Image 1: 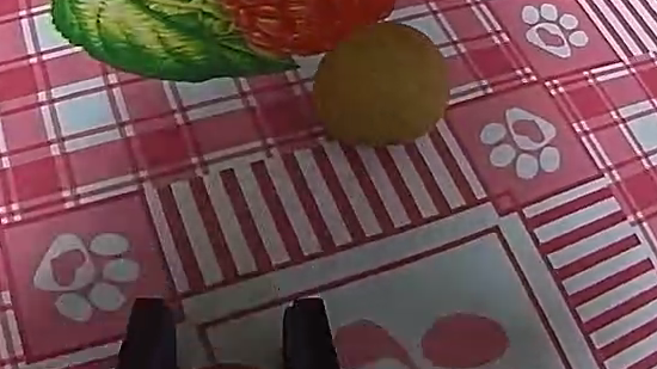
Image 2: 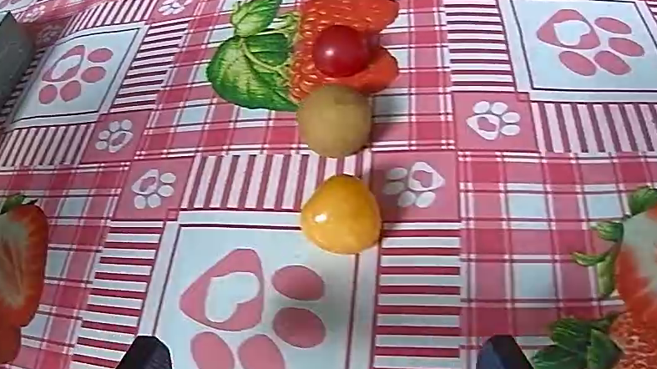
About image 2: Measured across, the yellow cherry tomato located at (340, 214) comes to 1 inch.
